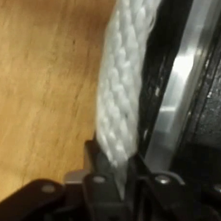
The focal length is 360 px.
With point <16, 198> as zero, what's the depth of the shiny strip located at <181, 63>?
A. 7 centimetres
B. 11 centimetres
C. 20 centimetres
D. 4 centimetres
A.
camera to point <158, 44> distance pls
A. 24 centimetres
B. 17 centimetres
B.
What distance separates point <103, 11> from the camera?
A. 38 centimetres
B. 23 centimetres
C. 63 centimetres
B.
